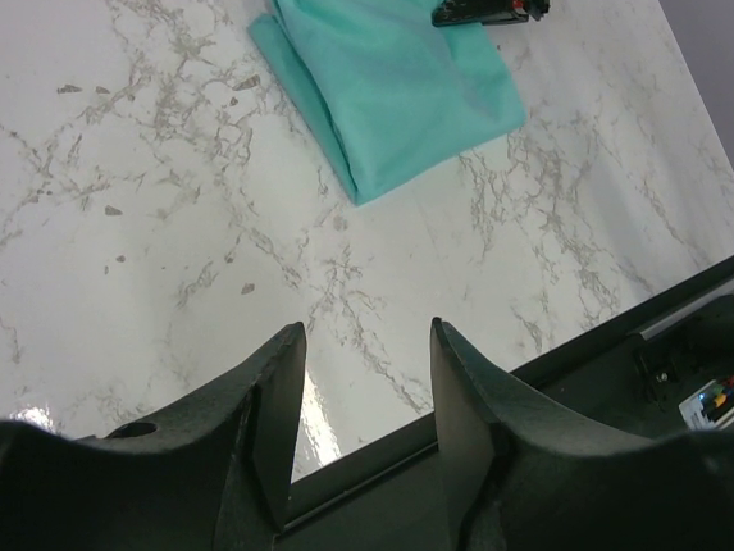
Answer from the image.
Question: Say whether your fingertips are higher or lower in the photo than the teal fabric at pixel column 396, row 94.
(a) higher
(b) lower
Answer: (b) lower

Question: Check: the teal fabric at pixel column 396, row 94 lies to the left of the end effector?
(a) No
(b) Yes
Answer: (a) No

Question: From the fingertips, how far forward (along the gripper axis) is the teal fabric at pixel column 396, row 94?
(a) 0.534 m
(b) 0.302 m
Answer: (b) 0.302 m

